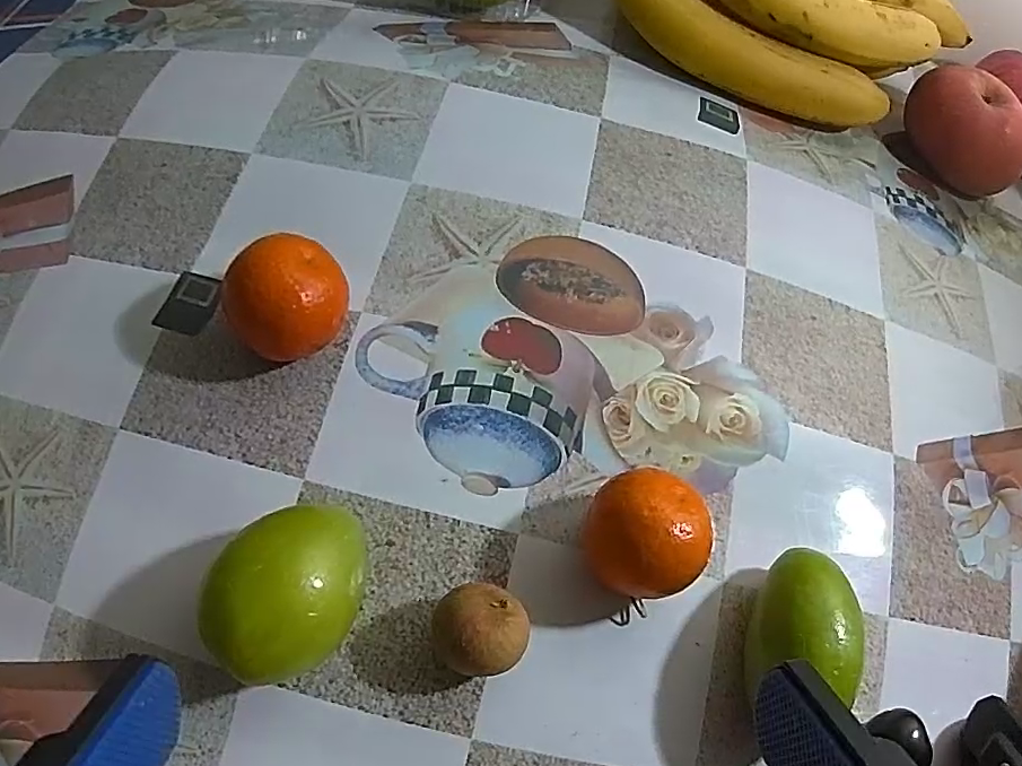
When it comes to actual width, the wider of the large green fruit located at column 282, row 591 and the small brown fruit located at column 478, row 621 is the large green fruit.
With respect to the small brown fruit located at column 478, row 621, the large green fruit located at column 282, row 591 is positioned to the left in the frame.
